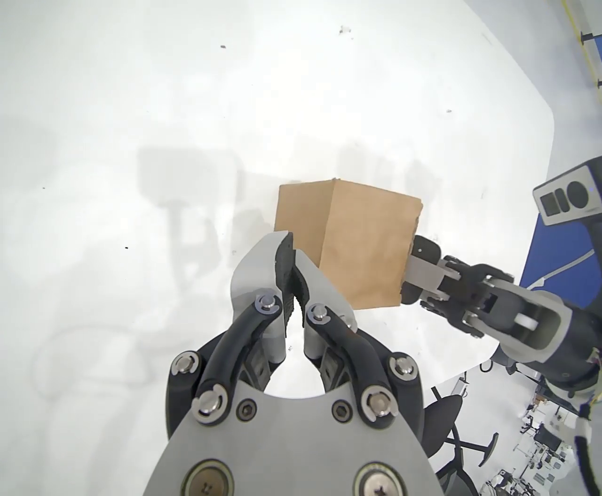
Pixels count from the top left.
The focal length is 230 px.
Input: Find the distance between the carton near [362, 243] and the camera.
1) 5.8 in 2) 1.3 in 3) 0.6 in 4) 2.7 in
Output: 1
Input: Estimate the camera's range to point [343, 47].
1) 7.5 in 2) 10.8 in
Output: 1
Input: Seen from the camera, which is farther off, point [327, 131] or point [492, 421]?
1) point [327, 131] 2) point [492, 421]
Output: 2
